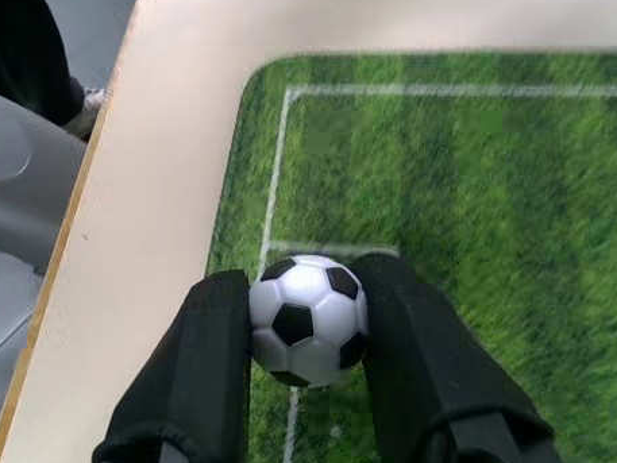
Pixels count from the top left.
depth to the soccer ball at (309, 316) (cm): 8.3
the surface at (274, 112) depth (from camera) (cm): 14.8
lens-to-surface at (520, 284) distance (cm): 12.0
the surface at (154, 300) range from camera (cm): 12.4
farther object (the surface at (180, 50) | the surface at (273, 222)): surface at (180, 50)
